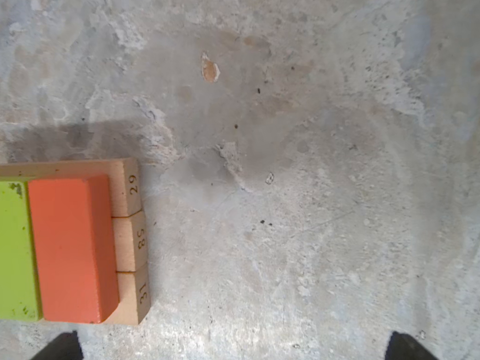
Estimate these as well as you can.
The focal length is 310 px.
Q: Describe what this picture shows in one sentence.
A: A green block and an orange block lie on top of numbered wooden blocks at the left of a worn grey surface, with dark gripper tips at the bottom edge.
Q: Can you confirm the orange block at (70, 248) lies to the right of the end effector?
A: no
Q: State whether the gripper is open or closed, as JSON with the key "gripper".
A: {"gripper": "open"}
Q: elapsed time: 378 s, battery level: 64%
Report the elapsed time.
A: The elapsed time is 378 s.
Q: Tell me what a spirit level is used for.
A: A spirit level is used to check whether a surface is perfectly horizontal or vertical.
